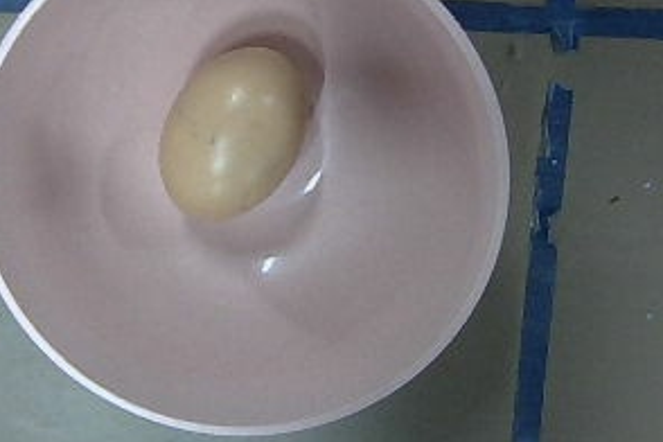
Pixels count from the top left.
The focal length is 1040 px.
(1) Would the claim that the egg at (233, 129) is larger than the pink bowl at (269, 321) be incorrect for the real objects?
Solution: yes
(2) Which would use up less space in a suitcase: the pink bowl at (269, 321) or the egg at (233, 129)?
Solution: the egg
